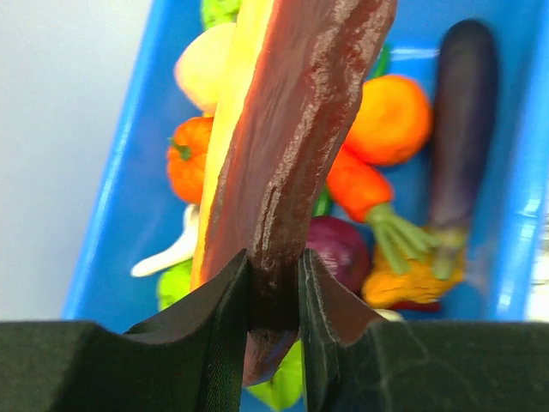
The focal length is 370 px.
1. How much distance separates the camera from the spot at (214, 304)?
The range from the camera to the spot at (214, 304) is 9.0 cm.
